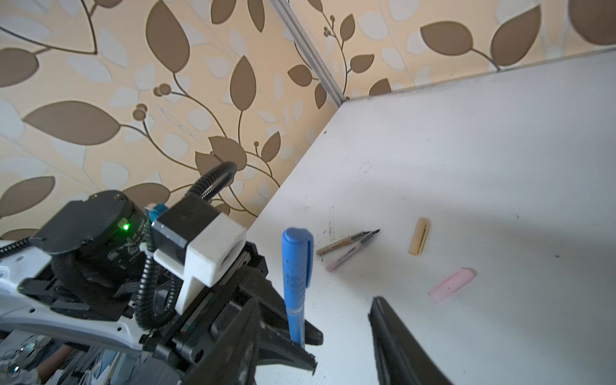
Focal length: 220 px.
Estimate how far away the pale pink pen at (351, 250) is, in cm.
40.0
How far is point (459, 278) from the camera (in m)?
0.267
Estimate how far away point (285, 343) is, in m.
0.160
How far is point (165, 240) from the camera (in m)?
0.126
